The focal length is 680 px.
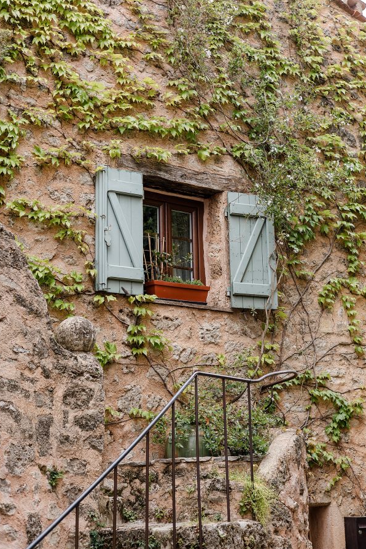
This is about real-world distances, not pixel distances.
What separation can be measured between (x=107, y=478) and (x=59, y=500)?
771 mm

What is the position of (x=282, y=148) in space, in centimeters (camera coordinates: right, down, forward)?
(102, -129, 688)

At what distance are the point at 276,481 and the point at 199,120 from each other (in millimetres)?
3535

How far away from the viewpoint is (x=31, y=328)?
14.6 feet

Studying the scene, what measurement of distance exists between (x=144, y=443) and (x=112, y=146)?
2572 mm

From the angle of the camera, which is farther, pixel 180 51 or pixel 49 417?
pixel 180 51

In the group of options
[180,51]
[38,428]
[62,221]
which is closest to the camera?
[38,428]

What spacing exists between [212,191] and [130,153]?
93 cm

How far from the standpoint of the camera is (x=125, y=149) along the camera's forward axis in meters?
6.12

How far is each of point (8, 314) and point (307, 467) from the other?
2773 millimetres

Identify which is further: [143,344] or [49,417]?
[143,344]

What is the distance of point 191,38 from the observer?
6.72 m

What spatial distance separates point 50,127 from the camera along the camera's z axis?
5.83 meters

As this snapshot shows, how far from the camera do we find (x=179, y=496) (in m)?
4.86

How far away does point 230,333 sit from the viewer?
626cm

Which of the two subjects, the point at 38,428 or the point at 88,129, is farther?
the point at 88,129

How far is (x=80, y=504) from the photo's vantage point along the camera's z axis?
4441mm

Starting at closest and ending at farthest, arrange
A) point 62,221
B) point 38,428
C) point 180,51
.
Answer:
point 38,428 < point 62,221 < point 180,51

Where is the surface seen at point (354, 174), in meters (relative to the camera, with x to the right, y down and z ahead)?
(1.89, -1.10, 7.42)

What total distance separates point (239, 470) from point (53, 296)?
1981mm

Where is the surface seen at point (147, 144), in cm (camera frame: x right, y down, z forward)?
(-33, -122, 629)

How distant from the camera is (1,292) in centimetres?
434

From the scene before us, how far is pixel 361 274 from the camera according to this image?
7087 mm
